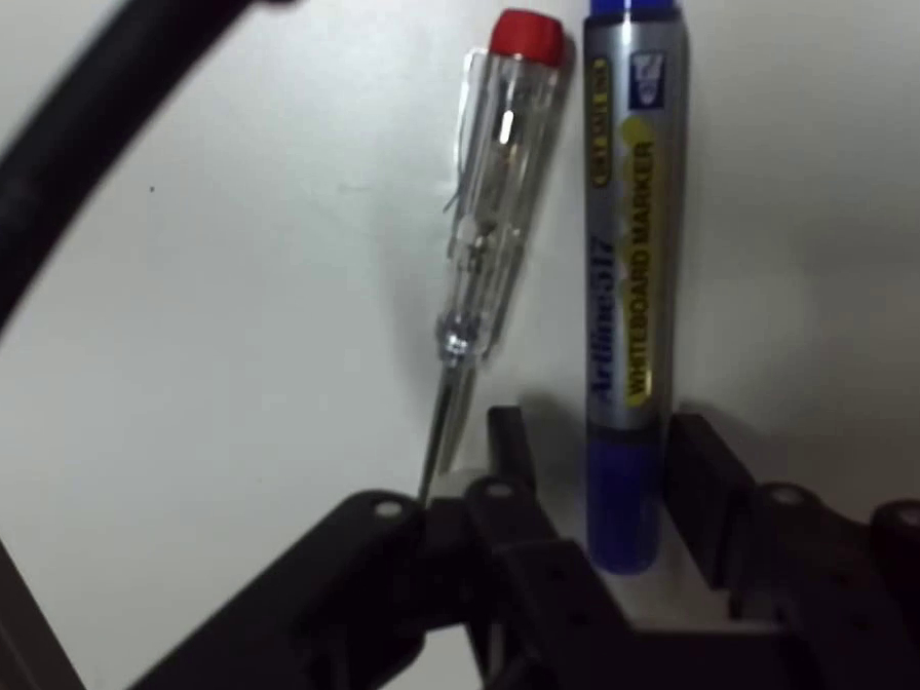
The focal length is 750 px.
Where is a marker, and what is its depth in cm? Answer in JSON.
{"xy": [635, 258], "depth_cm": 15.3}
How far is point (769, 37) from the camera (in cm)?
15.8
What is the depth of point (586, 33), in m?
0.145
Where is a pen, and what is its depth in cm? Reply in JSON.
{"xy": [495, 195], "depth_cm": 16.9}
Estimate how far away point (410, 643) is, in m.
0.122
